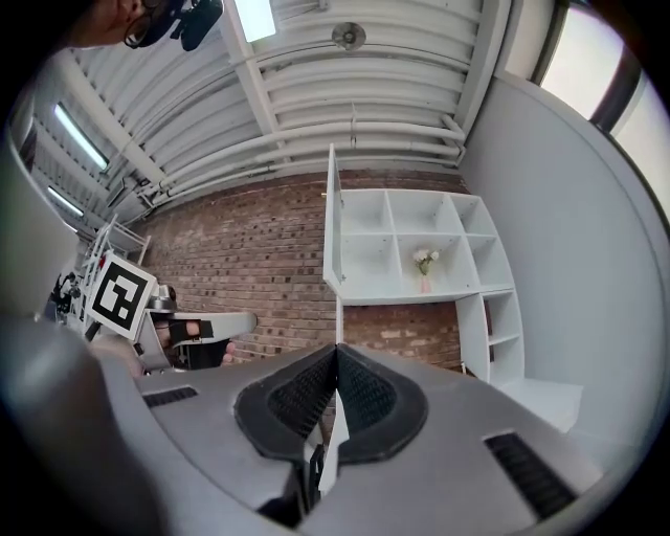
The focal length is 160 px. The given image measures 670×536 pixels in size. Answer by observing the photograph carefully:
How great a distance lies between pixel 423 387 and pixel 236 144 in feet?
5.973

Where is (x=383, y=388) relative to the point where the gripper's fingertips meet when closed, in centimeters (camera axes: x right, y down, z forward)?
(2.9, 0.4, -4.6)

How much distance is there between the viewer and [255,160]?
1.242m

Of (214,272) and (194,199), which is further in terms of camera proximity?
(194,199)

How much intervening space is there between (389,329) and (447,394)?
950 mm

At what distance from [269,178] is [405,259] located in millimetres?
1572

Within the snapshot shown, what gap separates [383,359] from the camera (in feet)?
0.274

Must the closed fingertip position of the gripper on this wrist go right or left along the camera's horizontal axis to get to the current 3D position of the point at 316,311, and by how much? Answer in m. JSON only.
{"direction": "left", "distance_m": 0.118}

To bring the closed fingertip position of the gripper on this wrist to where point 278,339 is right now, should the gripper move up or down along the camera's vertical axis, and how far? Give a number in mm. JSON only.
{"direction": "down", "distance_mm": 418}

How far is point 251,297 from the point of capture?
3.438 ft

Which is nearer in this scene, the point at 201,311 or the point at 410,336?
the point at 410,336

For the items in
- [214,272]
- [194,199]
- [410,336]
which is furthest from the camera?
[194,199]

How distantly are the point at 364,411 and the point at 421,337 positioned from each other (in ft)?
3.250

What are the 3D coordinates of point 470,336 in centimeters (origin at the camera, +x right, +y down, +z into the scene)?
(71.6, 37.5, 65.3)

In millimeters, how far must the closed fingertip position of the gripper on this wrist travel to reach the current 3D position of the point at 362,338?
886

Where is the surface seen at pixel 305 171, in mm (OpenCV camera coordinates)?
(-320, -974, 1458)

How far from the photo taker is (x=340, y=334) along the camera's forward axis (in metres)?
0.646

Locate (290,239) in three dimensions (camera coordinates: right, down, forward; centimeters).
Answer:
(-35.5, -21.1, 118.6)

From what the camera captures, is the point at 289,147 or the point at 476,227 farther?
the point at 289,147

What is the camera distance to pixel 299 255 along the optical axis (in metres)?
1.126

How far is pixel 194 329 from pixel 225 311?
3.823 feet

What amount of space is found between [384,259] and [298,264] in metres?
0.586

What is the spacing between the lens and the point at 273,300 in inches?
40.33

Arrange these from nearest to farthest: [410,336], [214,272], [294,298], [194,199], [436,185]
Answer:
[410,336] < [294,298] < [214,272] < [436,185] < [194,199]

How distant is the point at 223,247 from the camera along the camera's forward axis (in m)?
1.237

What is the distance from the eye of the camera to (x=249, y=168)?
1.350 meters

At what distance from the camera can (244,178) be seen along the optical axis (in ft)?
4.977
